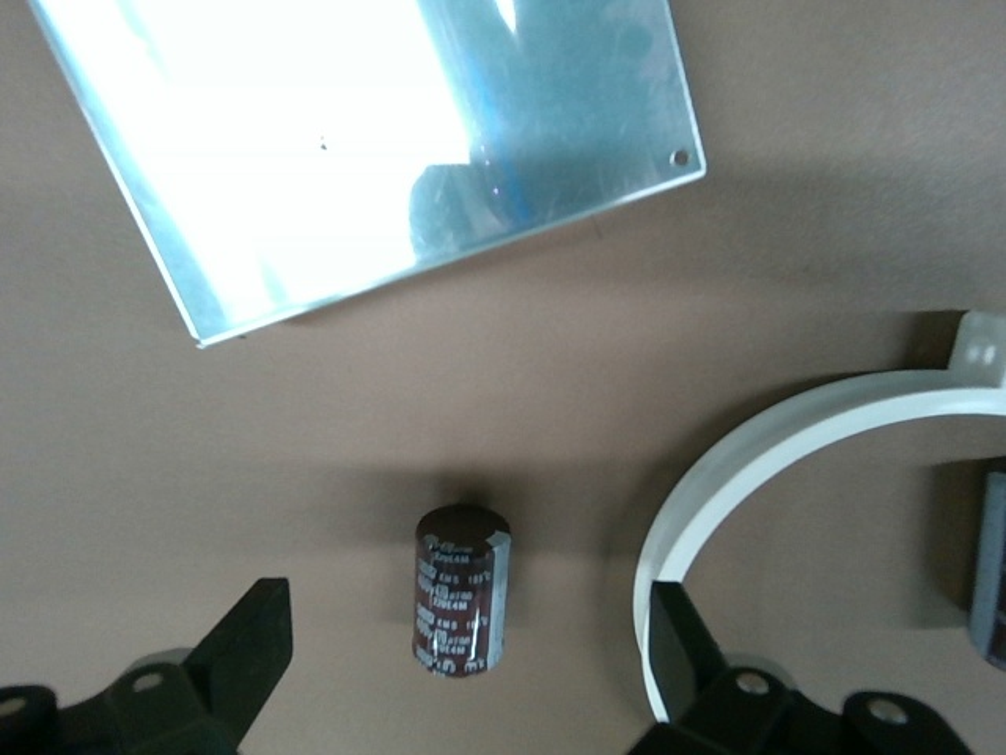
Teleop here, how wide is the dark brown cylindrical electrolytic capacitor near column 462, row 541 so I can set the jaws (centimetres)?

Something like 2.8 cm.

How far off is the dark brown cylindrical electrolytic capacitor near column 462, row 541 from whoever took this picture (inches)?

About 7.2 in from the camera.

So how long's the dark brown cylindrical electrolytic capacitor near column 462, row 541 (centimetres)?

It measures roughly 5.3 cm.

